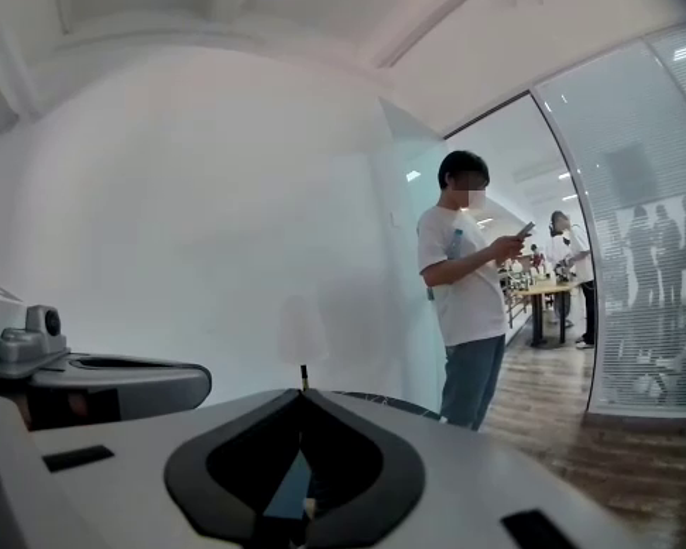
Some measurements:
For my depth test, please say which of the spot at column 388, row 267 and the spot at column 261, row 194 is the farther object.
spot at column 388, row 267
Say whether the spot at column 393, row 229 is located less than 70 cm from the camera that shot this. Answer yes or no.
No.
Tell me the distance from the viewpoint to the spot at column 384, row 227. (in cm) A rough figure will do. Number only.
116
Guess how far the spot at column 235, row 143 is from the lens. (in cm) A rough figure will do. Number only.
75
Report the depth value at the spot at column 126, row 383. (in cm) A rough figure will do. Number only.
6
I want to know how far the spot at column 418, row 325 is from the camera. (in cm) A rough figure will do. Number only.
121
